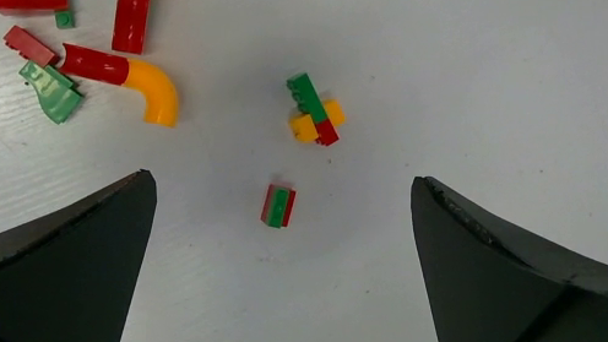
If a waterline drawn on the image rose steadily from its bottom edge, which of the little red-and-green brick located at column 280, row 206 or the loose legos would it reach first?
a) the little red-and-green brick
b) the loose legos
a) the little red-and-green brick

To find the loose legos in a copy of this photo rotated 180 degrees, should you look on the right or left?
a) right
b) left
a) right

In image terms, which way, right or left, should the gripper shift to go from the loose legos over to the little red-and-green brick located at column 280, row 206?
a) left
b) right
b) right

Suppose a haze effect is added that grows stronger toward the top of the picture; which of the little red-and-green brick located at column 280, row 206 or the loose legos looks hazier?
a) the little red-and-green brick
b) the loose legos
b) the loose legos

